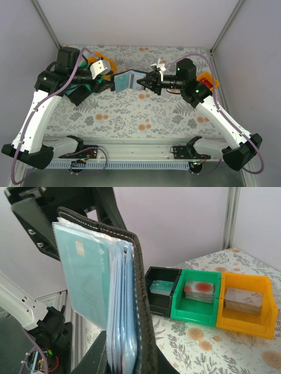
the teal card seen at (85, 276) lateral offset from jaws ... left: 2.8 cm
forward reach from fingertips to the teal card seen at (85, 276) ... 3.6 cm
